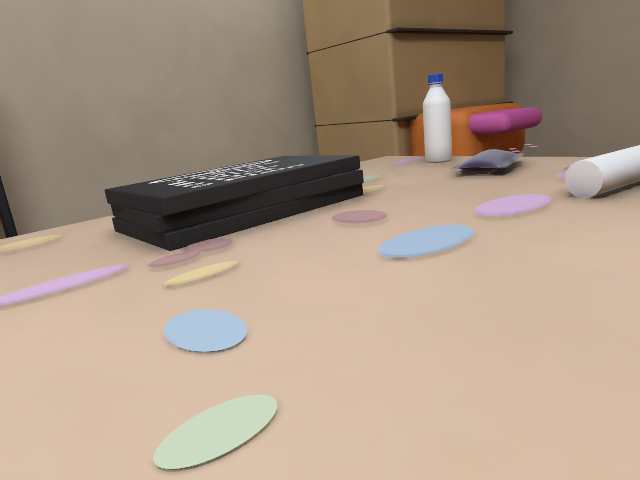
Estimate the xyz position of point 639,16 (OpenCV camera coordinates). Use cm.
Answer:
(149.4, -104.5, 215.2)

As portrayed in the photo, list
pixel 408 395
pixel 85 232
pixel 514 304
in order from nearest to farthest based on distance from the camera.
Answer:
pixel 408 395, pixel 514 304, pixel 85 232

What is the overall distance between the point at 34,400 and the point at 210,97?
2.064 meters

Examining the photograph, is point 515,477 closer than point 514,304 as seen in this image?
Yes

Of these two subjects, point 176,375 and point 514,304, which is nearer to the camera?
point 176,375

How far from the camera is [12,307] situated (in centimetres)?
42.4

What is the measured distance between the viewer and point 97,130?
6.134 feet

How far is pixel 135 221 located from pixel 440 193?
0.444 meters

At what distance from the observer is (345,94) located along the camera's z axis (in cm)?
214.4

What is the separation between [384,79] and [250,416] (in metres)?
1.905

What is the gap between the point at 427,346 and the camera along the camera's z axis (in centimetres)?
27.7

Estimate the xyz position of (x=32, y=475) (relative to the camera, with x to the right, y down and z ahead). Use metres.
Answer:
(-0.129, 0.106, 0.207)

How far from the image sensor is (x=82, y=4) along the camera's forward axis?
5.819 feet

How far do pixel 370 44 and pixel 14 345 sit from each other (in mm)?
1902

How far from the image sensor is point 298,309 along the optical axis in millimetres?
349

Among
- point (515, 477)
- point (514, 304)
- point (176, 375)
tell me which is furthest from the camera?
point (514, 304)

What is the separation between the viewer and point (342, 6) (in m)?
2.021

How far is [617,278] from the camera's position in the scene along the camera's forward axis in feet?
1.116

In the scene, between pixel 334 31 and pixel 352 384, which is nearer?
pixel 352 384

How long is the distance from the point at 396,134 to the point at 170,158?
1012mm

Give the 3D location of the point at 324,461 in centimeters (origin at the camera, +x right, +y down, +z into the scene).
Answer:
(0.2, 9.4, 19.6)

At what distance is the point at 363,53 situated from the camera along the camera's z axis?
199.7 cm

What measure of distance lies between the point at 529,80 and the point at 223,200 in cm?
255.5
